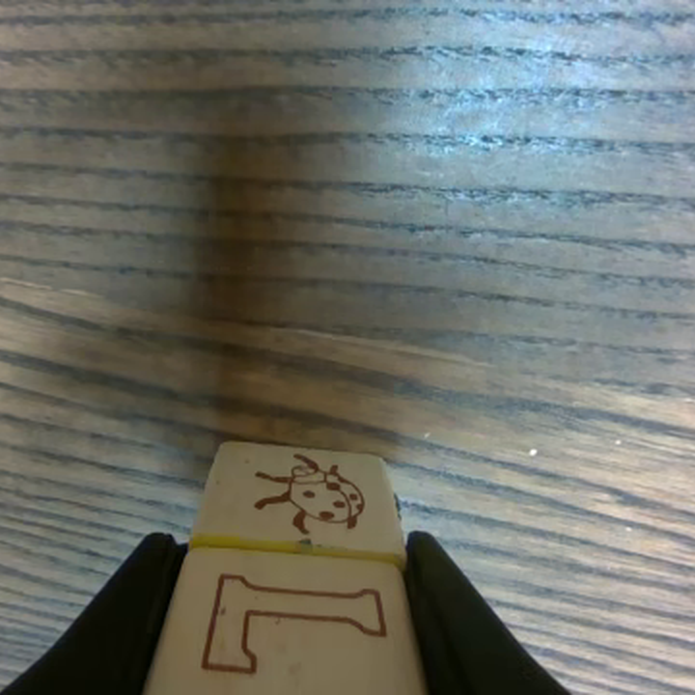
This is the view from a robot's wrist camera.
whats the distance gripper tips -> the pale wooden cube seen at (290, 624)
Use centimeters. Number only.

2.1

